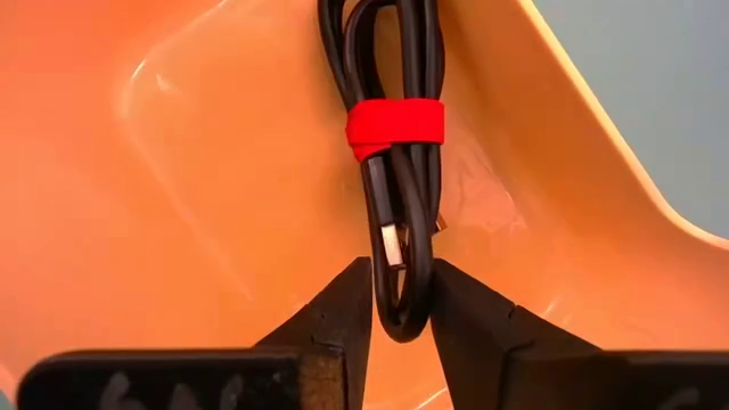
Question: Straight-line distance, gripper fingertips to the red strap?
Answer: 4.4 cm

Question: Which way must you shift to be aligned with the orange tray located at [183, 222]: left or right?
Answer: left

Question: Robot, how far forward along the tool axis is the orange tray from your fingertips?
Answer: 3.3 cm

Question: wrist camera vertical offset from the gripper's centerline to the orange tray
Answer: up by 0.3 cm

